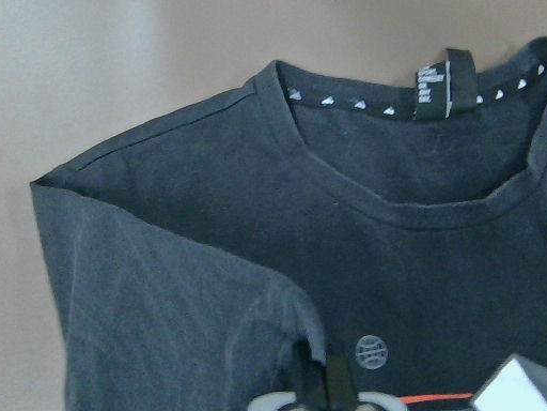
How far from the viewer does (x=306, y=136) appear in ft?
1.003

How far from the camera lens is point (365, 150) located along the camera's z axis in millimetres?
304

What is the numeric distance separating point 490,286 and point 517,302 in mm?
17

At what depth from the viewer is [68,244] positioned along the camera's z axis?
0.277 m

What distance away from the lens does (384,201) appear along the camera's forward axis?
0.291 meters

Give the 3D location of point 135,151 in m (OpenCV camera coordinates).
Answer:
(-0.083, -0.033, 0.299)

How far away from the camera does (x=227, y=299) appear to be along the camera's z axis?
0.219m

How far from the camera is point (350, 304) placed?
27.2 centimetres

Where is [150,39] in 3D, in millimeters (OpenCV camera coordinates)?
(-83, -112, 332)

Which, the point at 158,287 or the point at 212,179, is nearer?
the point at 158,287

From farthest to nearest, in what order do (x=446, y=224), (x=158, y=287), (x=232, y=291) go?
(x=446, y=224), (x=158, y=287), (x=232, y=291)

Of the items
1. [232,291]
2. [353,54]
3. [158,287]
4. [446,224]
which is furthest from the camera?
[353,54]

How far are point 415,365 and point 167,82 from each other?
223 millimetres

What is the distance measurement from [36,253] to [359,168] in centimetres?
19.0

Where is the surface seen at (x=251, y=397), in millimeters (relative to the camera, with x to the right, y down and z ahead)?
(-7, 58, 152)

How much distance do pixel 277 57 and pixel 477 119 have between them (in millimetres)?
137

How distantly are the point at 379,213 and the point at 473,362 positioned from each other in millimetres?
95

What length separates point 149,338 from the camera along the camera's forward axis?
25.7 cm

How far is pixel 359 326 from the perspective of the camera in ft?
0.873

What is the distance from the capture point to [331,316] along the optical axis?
269 mm

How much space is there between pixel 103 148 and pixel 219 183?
7.3 cm

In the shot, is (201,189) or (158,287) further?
(201,189)
